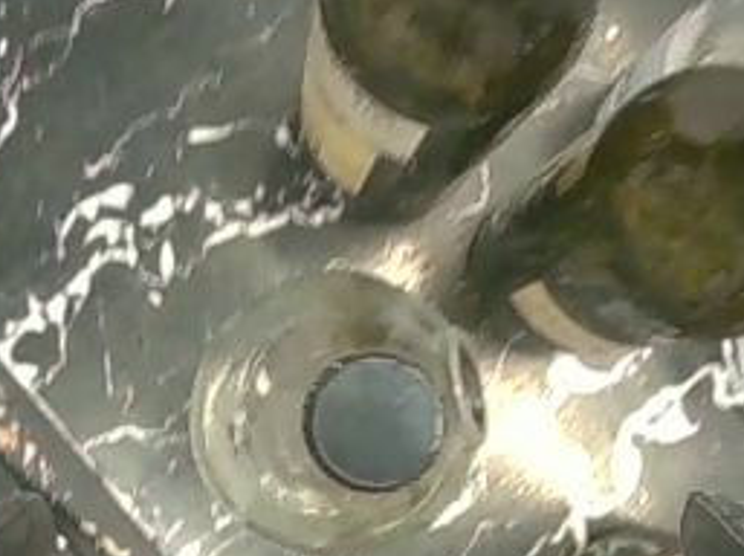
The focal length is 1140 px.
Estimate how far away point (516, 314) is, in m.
0.426
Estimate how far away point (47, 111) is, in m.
0.470
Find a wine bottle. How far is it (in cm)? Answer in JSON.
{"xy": [704, 218], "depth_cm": 28.0}
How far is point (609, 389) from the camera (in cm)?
49.1
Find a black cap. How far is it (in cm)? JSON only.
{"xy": [377, 406], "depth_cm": 22.5}
